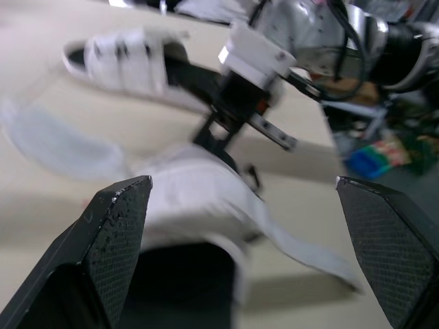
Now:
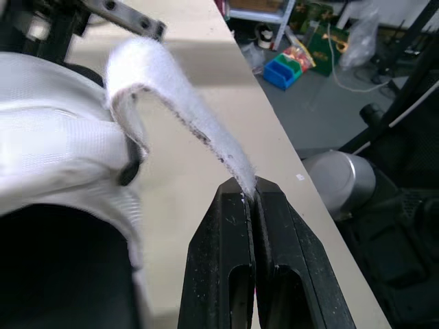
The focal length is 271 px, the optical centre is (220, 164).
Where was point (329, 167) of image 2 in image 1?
hidden
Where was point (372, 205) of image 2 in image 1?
out of view
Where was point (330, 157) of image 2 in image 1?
hidden
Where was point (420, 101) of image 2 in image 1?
out of view
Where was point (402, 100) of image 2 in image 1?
out of view
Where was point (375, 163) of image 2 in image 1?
out of view
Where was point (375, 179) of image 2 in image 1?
out of view
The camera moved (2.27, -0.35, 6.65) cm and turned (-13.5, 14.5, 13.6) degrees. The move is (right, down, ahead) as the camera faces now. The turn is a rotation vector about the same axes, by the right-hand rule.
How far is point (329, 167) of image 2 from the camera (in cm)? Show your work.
Match in image 1: hidden, so can't triangulate
Depth ≈ 35.7 cm
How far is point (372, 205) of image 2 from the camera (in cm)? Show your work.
Match in image 1: out of view, so can't triangulate
Depth ≈ 32.3 cm
